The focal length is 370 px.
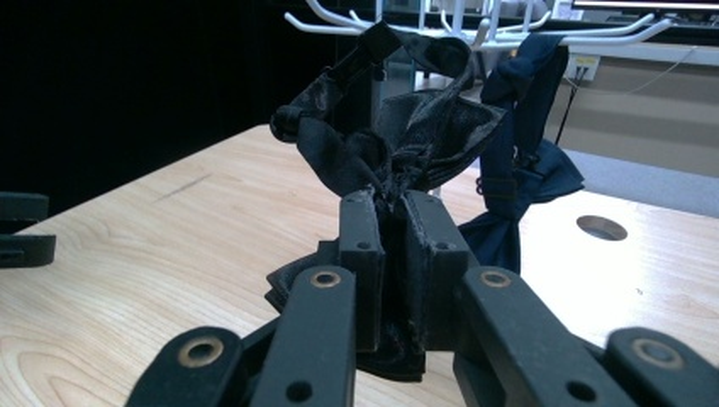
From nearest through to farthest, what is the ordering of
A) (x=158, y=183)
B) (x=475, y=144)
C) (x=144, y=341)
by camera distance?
(x=475, y=144) < (x=144, y=341) < (x=158, y=183)

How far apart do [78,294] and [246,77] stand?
132.5 centimetres

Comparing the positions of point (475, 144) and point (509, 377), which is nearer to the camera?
point (509, 377)

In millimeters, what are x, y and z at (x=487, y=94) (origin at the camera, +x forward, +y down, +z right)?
(190, -56, 66)

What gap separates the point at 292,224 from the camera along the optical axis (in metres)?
0.404

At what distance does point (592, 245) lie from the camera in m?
0.379

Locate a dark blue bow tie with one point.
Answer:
(521,170)

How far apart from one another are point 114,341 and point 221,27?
1.318m

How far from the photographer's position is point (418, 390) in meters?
0.243

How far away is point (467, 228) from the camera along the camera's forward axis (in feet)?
0.770

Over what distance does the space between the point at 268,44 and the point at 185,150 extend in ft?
1.704

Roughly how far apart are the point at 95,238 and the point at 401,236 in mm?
401

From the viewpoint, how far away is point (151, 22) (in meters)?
1.117

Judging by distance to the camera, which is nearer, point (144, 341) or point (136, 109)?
point (144, 341)

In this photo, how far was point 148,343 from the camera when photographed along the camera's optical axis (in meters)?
0.272

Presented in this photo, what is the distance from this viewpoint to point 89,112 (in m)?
1.040

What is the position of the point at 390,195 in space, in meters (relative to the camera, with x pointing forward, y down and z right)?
(0.117, -0.002, 0.010)

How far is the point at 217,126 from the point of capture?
56.36 inches
